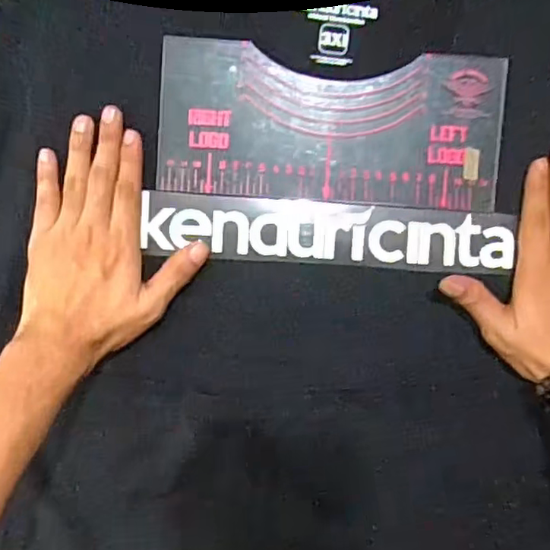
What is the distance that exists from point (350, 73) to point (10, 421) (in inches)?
13.43

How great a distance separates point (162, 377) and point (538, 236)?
0.308 meters

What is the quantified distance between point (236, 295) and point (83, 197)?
0.444 feet

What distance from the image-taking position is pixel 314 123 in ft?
1.446

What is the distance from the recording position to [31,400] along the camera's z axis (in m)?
0.373

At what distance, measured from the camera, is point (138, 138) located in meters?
0.440

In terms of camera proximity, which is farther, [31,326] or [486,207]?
[486,207]

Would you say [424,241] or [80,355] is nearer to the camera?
[80,355]

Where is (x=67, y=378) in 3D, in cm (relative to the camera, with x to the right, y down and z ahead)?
(-14.1, 7.1, 39.7)

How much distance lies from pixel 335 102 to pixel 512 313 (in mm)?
206

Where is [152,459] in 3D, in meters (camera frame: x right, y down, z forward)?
(-0.097, 0.146, 0.463)

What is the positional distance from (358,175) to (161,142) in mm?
152

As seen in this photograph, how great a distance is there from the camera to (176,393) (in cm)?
46.2

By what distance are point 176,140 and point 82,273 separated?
0.122m

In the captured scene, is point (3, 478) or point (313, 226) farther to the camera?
point (313, 226)

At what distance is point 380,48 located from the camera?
44.5cm

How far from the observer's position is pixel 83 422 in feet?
1.528

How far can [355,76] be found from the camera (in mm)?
447

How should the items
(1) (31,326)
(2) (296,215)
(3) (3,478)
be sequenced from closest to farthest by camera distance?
(3) (3,478), (1) (31,326), (2) (296,215)

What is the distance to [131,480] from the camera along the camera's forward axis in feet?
1.520

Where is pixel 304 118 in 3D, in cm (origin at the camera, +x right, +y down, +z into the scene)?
(2.2, -11.9, 44.1)

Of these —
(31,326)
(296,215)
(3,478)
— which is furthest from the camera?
(296,215)

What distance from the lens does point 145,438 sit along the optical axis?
0.464 m
